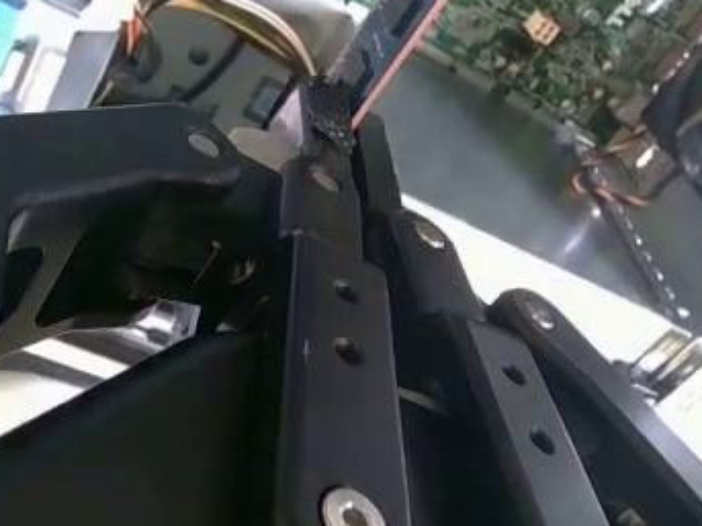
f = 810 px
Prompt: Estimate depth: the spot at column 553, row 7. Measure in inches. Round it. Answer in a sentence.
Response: The distance between the lens and the spot at column 553, row 7 is 15 in.

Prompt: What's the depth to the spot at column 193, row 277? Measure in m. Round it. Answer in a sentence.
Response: The camera is separated from the spot at column 193, row 277 by 0.11 m.

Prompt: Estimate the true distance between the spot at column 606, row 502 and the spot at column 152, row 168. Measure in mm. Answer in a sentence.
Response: Between the spot at column 606, row 502 and the spot at column 152, row 168, the distance is 68 mm.

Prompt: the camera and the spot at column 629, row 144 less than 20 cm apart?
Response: no

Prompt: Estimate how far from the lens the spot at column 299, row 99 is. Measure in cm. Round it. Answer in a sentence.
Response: Seen from the camera, the spot at column 299, row 99 lies at a depth of 14 cm.

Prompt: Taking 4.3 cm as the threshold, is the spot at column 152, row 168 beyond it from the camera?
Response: yes

